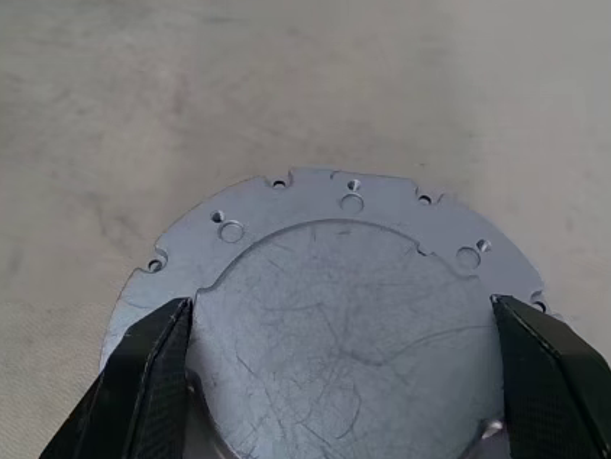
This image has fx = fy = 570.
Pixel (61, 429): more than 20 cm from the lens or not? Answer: no
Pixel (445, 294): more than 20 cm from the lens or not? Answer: no
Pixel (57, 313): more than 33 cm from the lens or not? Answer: no
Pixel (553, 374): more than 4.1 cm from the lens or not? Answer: yes
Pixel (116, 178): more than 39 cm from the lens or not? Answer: no
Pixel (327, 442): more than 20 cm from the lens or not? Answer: no
